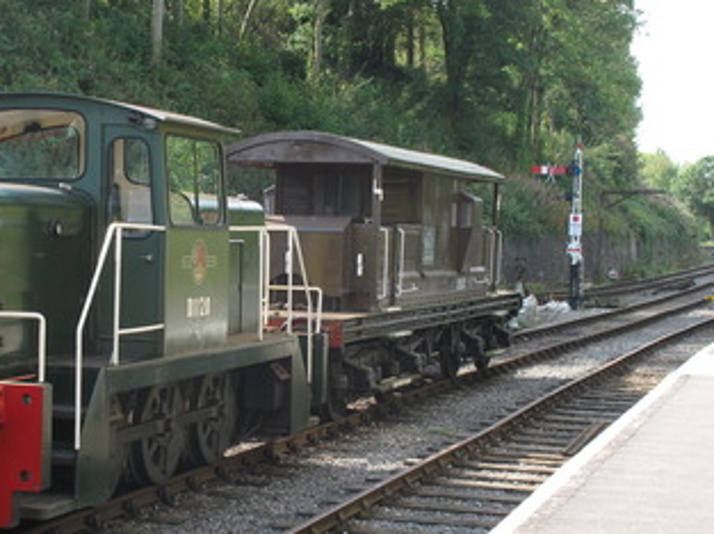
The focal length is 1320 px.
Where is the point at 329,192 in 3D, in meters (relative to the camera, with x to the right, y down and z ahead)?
(-0.34, -0.89, 16.02)

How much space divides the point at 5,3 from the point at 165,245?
1928 centimetres

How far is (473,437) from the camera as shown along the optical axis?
13.6 metres

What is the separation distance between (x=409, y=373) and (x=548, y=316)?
1590 centimetres

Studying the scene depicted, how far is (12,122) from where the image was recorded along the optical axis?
9716 millimetres

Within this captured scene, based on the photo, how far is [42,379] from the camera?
8.25 meters

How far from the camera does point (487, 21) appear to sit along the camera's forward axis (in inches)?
1948

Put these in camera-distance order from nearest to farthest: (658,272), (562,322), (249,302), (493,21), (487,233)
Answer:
1. (249,302)
2. (487,233)
3. (562,322)
4. (493,21)
5. (658,272)

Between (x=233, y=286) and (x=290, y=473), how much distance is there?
1.76 meters

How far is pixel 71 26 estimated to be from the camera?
30.4 metres

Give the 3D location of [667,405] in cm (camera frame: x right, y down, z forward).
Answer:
(358, 161, 1570)

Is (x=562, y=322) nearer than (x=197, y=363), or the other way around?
(x=197, y=363)

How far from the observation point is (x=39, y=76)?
2725 centimetres

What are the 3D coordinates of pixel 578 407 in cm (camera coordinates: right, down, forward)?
(280, 179, 1710)

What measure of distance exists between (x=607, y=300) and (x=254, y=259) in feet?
101

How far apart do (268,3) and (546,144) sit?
19.9 m

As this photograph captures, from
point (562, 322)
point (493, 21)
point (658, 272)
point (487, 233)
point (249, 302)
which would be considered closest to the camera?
point (249, 302)

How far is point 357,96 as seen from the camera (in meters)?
42.2

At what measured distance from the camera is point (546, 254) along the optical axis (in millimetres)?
46496

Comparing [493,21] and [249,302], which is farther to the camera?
[493,21]

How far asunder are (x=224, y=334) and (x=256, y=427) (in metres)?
1.70

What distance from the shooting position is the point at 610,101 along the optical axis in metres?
62.3
